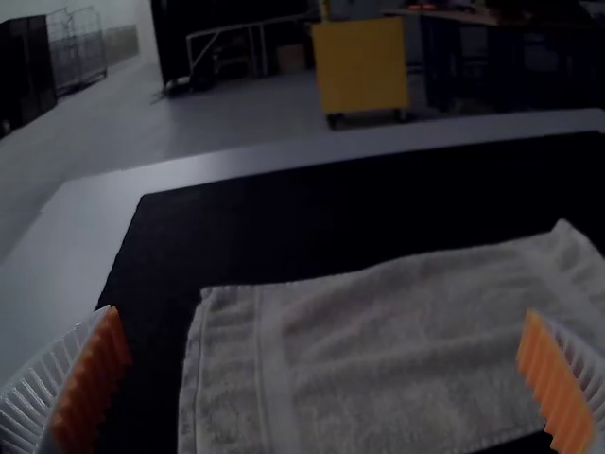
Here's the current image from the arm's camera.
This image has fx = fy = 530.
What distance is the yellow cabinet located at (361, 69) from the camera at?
Approximately 369.0 centimeters.
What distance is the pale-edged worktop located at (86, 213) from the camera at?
Approximately 84.0 centimeters.
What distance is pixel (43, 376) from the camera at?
Approximately 8.8 centimeters.
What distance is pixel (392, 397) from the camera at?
Approximately 37.6 centimeters.
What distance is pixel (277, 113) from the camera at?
Approximately 436.7 centimeters.
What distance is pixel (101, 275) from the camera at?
Approximately 62.0 centimeters.
